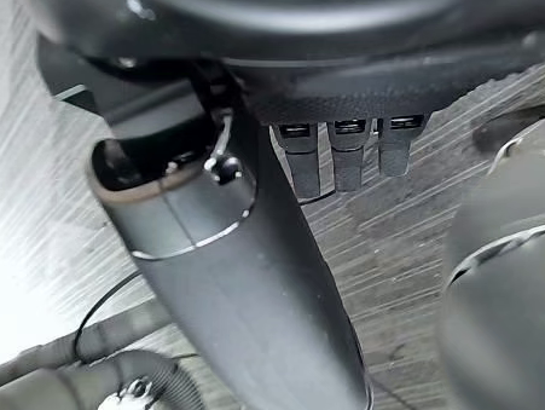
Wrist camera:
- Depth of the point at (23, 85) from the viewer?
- 109.8 cm.
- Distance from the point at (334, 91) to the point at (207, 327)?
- 4.8 cm.
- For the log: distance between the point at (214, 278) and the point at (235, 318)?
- 1.0 cm.
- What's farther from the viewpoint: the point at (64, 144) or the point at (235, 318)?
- The point at (64, 144).
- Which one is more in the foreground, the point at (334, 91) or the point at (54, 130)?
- The point at (334, 91).
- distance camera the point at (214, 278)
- 6.5 cm.
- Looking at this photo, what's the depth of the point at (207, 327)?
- 6.9 cm.
